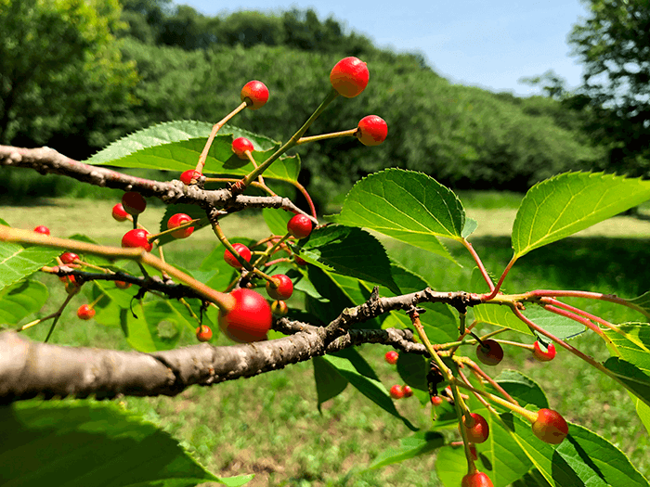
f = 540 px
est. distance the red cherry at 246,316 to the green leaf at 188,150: 7.4 centimeters
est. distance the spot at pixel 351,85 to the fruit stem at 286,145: 3.2 centimeters
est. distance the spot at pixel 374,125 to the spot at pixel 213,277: 9.1 centimeters
